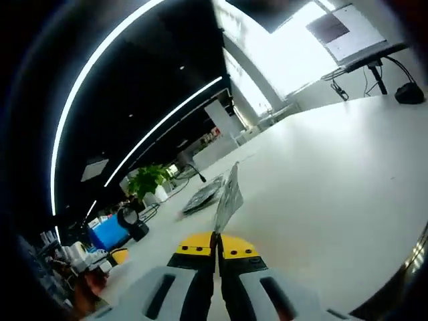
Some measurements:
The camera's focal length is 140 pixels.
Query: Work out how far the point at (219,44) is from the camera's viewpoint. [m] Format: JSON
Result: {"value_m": 2.4}
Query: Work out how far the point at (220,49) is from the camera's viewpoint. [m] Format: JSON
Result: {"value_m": 2.6}
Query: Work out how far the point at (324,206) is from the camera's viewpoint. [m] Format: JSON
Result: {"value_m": 0.1}
